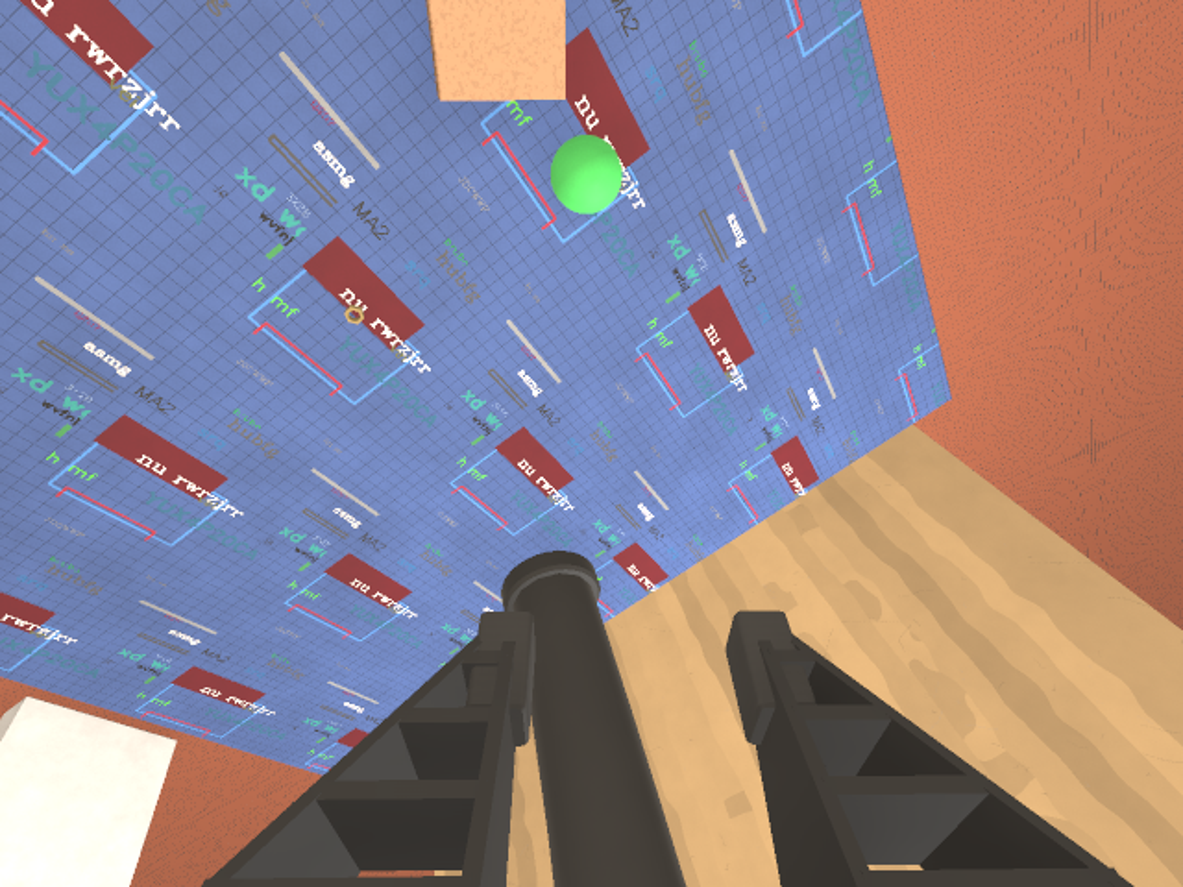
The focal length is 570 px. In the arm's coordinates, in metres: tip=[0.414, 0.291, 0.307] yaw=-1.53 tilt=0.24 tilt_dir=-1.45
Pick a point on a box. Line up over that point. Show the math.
Box: at (498, 48)
Where the gripper would land: (476, 222)
Error right in the image ≈ 0.015 m
Error up in the image ≈ 0.084 m
Image right, in the arm's axes = (cos(yaw), sin(yaw)) = (cos(-1.53), sin(-1.53)) = (0.041, -0.999)
Image up, in the arm's axes = (-sin(yaw), cos(yaw)) = (0.999, 0.041)
Move = error right * image right + error up * image up = 0.015 * (0.041, -0.999) + 0.084 * (0.999, 0.041) = (0.085, -0.012) m
Goal = tip + move = (0.414, 0.291) + (0.085, -0.012) = (0.499, 0.279) m
Length of the move = sqrt(0.085^2 + (-0.012)^2) = 0.086 m
Already lined up (within 0.02 m)? 0.086 >= 0.02, so no
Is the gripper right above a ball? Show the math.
Ball: at (586, 174)
Where the gripper would land: (476, 222)
Error right in the image ≈ 0.056 m
Error up in the image ≈ 0.031 m
Image right, in the arm's axes = (cos(yaw), sin(yaw)) = (cos(-1.53), sin(-1.53)) = (0.041, -0.999)
Image up, in the arm's axes = (-sin(yaw), cos(yaw)) = (0.999, 0.041)
Move = error right * image right + error up * image up = 0.056 * (0.041, -0.999) + 0.031 * (0.999, 0.041) = (0.033, -0.055) m
Goal = tip + move = (0.414, 0.291) + (0.033, -0.055) = (0.447, 0.236) m
Length of the move = sqrt(0.033^2 + (-0.055)^2) = 0.064 m
Lined up (within 0.02 m)? 0.064 >= 0.02, so no
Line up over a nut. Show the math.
Nut: at (357, 309)
Where the gripper would land: (476, 222)
Error right in the image ≈ -0.076 m
Error up in the image ≈ -0.045 m
Image right, in the arm's axes = (cos(yaw), sin(yaw)) = (cos(-1.53), sin(-1.53)) = (0.041, -0.999)
Image up, in the arm's axes = (-sin(yaw), cos(yaw)) = (0.999, 0.041)
Move = error right * image right + error up * image up = -0.076 * (0.041, -0.999) + (-0.045) * (0.999, 0.041) = (-0.048, 0.074) m
Goal = tip + move = (0.414, 0.291) + (-0.048, 0.074) = (0.366, 0.365) m
Length of the move = sqrt((-0.048)^2 + 0.074^2) = 0.088 m
Already lined up (within 0.02 m)? 0.088 >= 0.02, so no
